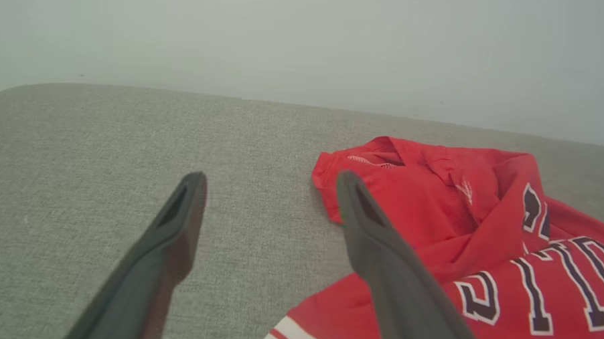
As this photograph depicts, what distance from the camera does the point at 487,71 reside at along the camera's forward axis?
23.76 inches

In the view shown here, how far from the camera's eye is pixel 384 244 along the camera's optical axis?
0.077 metres

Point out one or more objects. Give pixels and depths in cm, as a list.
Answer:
- garment (525,250): 21.9 cm

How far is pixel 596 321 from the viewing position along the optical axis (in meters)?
0.181

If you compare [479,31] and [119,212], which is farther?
[479,31]

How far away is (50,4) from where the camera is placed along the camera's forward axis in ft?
1.637

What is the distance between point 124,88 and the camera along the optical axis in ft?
1.397

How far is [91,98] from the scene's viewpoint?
1.267 ft

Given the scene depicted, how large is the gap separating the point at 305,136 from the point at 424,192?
5.93 inches

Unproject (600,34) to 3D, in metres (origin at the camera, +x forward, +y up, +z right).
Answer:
(0.570, 0.237, 0.524)

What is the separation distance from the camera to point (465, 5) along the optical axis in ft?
1.753

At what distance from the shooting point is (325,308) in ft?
0.617

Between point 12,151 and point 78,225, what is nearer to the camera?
point 78,225

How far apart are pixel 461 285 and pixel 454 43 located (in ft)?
1.664

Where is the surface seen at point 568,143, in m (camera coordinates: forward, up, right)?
(0.481, 0.038, 0.384)

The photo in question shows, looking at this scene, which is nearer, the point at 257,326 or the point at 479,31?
the point at 257,326

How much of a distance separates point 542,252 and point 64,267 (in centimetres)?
30.1

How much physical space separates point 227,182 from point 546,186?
1.095 feet
